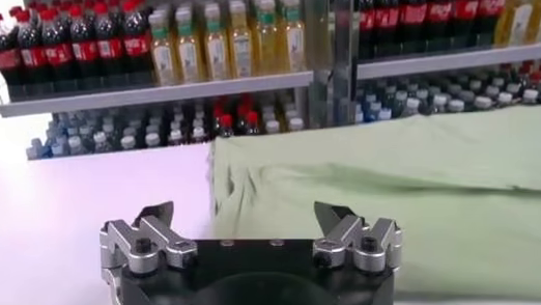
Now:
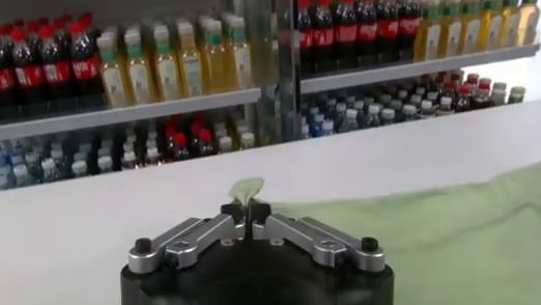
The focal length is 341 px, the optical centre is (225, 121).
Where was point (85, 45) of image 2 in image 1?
[137, 22]
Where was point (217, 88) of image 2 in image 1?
[266, 70]
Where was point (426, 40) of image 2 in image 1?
[512, 23]
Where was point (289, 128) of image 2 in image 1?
[342, 115]
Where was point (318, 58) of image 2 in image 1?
[379, 41]
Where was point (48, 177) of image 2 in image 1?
[98, 150]
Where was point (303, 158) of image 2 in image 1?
[354, 146]
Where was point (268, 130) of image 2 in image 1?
[319, 116]
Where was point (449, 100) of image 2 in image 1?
[534, 93]
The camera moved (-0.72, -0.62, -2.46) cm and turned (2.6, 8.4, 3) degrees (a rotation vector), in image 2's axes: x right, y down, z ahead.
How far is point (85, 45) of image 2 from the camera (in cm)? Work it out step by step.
In image 1: (137, 22)
Lens distortion: small
Corrected for the turn = (137, 22) rotated by (-2.6, -8.4, -3) degrees = (78, 40)
Shift in x = 78 - 85 = -7 px, too small to triangulate
Depth ≈ 89.0 cm
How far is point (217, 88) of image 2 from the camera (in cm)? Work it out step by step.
In image 1: (266, 70)
Lens distortion: small
Corrected for the turn = (266, 70) rotated by (-2.6, -8.4, -3) degrees = (213, 85)
Shift in x = 213 - 217 = -4 px, too small to triangulate
Depth ≈ 99.8 cm
